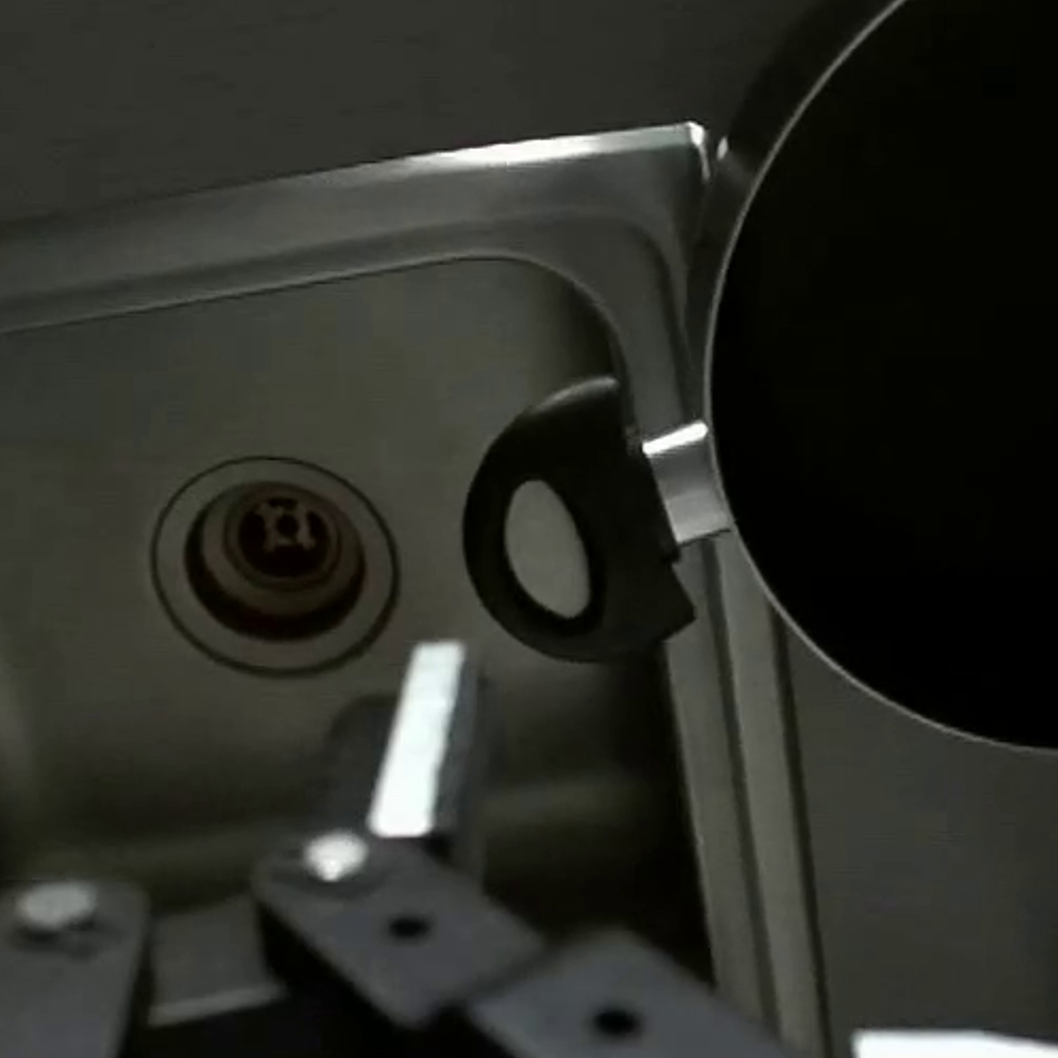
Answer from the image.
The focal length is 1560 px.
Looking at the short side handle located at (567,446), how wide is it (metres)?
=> approximately 0.06 m
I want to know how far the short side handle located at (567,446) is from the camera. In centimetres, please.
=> approximately 43 cm
